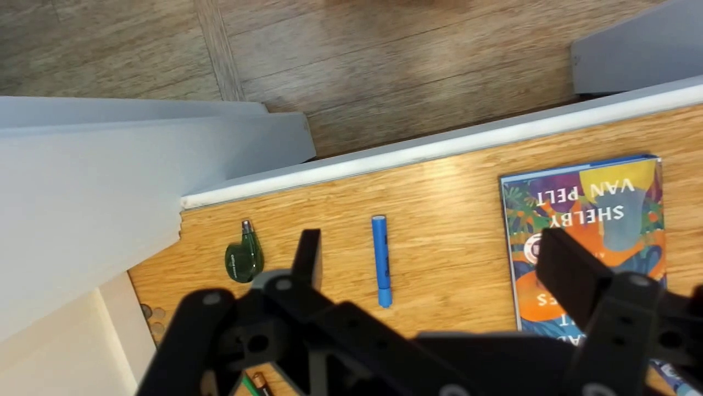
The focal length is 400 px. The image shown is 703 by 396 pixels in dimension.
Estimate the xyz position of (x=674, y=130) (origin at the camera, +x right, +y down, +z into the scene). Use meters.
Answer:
(0.342, -0.075, 0.431)

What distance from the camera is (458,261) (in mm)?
503

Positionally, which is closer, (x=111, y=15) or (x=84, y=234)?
(x=84, y=234)

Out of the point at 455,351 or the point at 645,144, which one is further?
the point at 645,144

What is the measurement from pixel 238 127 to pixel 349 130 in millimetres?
534

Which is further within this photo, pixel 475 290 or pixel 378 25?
pixel 378 25

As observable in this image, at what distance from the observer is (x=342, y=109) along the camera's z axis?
1239 millimetres

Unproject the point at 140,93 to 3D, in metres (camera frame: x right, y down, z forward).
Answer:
(-0.700, -0.351, 1.324)

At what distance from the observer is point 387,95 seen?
47.48 inches

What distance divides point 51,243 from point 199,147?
28.6 centimetres

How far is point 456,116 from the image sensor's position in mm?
1189

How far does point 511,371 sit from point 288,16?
1265mm

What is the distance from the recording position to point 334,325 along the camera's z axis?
0.091m

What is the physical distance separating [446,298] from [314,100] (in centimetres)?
88.3

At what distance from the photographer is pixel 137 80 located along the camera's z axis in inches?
51.73

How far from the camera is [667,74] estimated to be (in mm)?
669

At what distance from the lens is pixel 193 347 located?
0.090 metres

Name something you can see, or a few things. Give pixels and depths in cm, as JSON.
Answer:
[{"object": "blue marker", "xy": [381, 261], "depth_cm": 50.2}]
